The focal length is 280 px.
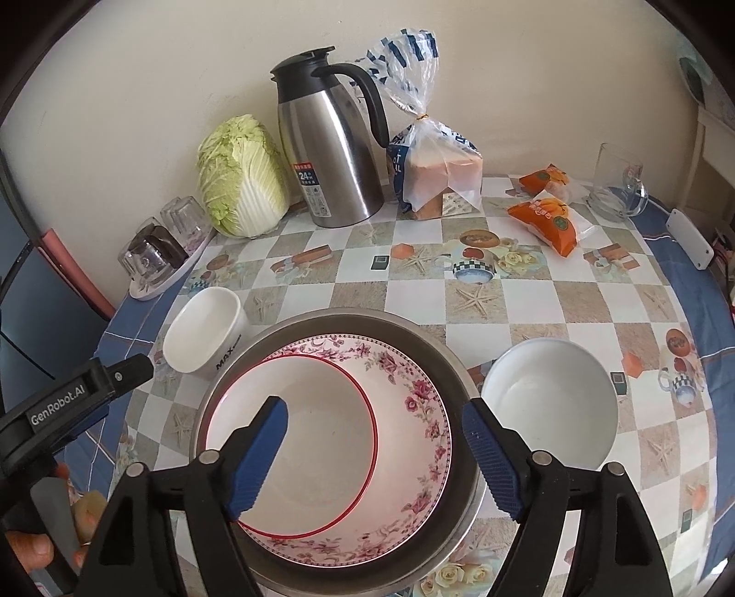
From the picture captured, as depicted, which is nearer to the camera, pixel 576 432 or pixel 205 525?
pixel 205 525

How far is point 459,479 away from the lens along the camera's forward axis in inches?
5.89

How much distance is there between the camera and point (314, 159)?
330 mm

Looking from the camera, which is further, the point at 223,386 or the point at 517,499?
the point at 223,386

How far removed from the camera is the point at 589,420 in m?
0.163

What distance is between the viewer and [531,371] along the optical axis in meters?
0.199

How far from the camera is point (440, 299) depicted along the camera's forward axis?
11.78 inches

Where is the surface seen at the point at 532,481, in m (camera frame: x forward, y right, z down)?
(0.061, 0.045, 0.044)

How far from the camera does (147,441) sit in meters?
0.266

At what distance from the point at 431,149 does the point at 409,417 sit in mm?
306

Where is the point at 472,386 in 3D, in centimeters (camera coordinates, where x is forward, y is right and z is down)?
(18.2, 6.9, 4.3)

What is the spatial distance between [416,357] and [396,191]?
253 millimetres

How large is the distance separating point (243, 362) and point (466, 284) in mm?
245

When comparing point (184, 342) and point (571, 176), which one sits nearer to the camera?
point (184, 342)

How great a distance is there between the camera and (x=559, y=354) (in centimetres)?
18.7

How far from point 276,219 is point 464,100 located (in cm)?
37.8

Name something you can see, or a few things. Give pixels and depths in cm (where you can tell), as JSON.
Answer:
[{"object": "round white bowl", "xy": [549, 404], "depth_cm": 19.4}, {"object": "floral-rimmed bowl", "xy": [414, 391], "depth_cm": 20.4}, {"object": "steel basin", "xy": [349, 322], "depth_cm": 23.8}, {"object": "checkered tablecloth", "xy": [528, 299], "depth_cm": 27.4}, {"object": "red-rimmed bowl", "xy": [331, 413]}]

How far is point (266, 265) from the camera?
0.401m
